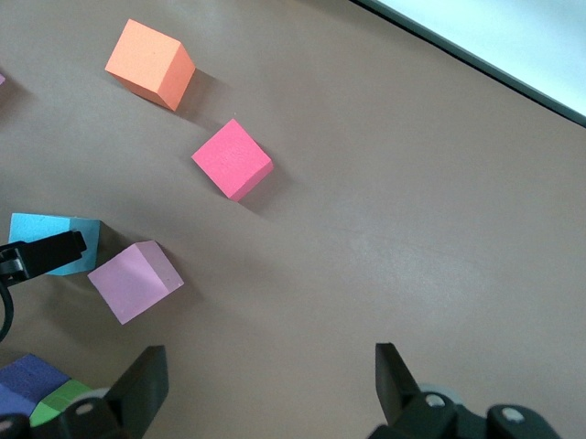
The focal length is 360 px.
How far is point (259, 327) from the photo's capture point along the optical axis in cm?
42.4

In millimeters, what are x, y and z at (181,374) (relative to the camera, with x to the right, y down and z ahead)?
(-135, 184, 420)

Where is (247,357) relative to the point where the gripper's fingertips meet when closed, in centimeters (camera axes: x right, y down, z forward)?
(-4.6, 10.4, 25.9)

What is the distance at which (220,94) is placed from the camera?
1.403ft

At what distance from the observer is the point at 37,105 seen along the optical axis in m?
0.421

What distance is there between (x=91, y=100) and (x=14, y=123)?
95 millimetres

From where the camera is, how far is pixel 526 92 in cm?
43.7

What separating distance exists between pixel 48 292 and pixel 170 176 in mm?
200

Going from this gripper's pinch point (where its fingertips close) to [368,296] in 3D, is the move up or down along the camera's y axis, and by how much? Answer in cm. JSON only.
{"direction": "down", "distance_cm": 3.2}

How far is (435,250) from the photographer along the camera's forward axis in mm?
432

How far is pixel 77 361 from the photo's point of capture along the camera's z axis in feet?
1.368

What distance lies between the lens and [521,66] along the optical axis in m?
0.429

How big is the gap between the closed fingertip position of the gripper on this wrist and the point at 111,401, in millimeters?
71

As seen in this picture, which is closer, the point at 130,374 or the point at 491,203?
the point at 130,374

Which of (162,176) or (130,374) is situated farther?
(162,176)

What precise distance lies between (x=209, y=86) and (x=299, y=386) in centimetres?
37.8

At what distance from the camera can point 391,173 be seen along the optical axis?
432 mm

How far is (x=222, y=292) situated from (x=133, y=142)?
0.210 meters

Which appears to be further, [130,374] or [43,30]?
[43,30]

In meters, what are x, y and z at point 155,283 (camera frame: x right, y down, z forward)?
(-0.144, 0.064, 0.363)

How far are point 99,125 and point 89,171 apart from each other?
0.185 ft

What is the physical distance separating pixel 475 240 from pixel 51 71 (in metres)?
0.554

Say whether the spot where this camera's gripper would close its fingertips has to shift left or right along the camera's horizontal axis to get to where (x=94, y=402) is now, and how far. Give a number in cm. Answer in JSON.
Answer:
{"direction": "left", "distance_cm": 4.9}

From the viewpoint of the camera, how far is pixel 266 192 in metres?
0.427

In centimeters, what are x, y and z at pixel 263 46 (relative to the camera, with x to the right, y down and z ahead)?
(-3.9, -21.3, 43.0)
